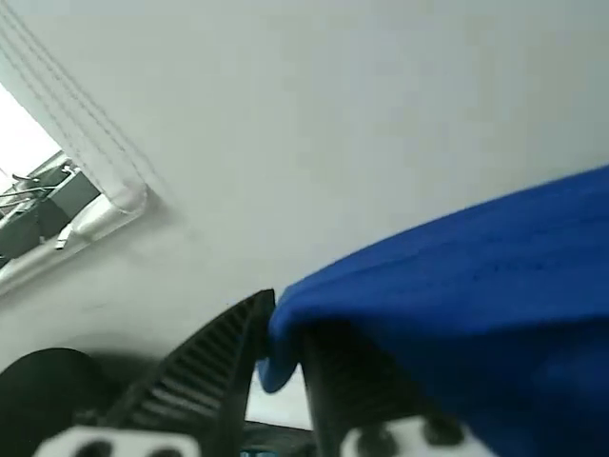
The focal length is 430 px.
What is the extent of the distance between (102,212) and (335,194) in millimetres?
321

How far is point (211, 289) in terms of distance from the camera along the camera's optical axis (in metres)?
0.663

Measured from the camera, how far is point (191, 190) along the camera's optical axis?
56.7cm

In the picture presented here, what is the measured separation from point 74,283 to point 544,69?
27.24 inches

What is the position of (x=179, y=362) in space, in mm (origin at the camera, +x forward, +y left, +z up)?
(98, 28, -30)

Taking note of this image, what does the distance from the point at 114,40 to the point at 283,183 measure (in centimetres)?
24.5

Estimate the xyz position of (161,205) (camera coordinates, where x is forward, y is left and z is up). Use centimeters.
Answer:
(58.3, 19.2, 3.3)

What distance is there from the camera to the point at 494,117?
1.493 ft

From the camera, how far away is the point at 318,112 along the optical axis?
49.2 cm

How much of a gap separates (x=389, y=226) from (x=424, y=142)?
12.1cm

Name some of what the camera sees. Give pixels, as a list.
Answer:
- blue shirt (457, 295)

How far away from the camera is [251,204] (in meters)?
0.569

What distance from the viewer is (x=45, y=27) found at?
18.46 inches

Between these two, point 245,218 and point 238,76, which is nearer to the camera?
point 238,76

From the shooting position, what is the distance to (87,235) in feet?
2.023

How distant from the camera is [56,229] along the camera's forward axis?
64.0 cm

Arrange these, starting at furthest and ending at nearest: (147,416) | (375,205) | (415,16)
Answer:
(375,205) → (415,16) → (147,416)

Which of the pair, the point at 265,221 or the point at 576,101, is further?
the point at 265,221
